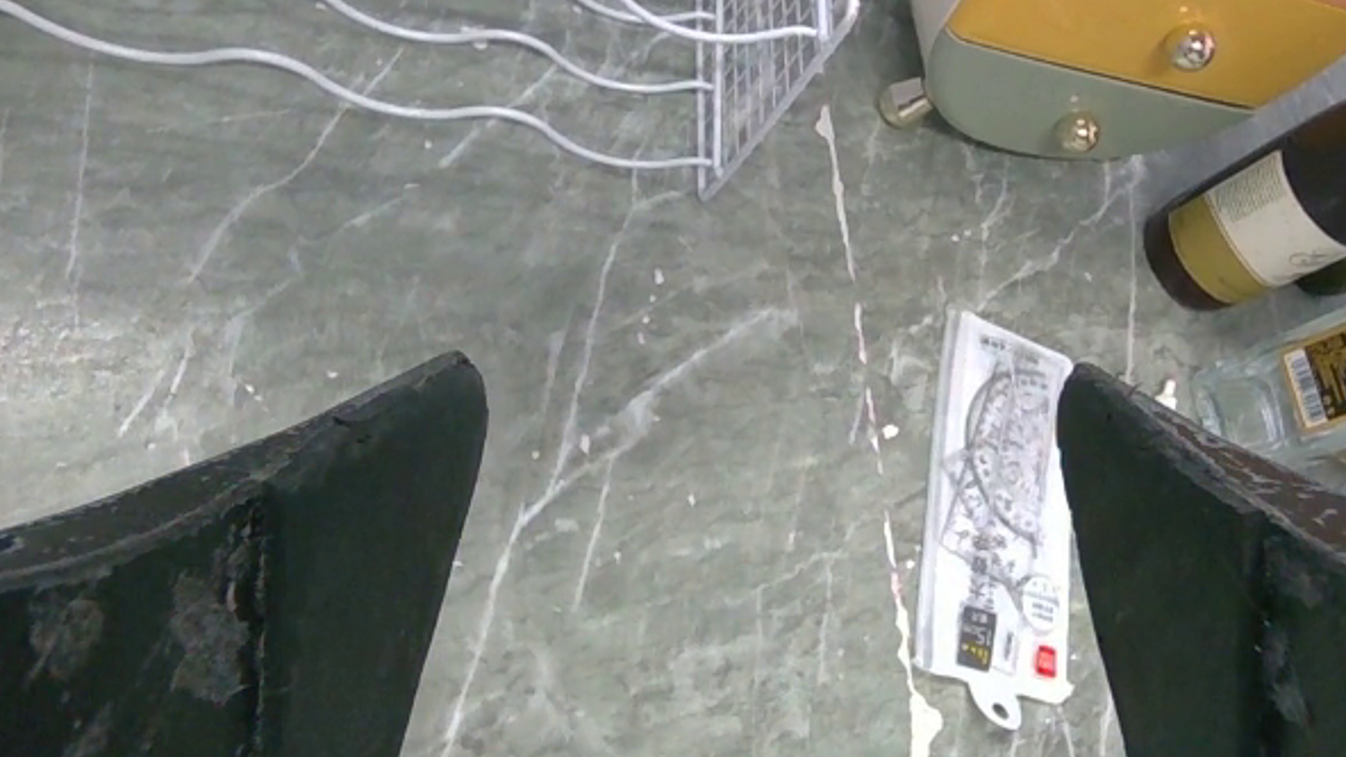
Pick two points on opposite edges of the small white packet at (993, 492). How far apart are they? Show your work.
Physical size ≈ 18.6 cm
Endpoints: (993, 326), (993, 721)
Apparent size = 721 - 326 = 395 px
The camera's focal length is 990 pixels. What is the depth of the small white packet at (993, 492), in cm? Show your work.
Depth = focal length × physical size / apparent size = 990 × 18.6 / 395 = 46.6 cm
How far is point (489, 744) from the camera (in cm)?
33.0
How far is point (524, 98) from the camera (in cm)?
43.6
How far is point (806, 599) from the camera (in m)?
0.406
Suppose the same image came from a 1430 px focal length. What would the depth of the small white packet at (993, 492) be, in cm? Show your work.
Depth = focal length × physical size / apparent size = 1430 × 18.6 / 395 = 67.3 cm
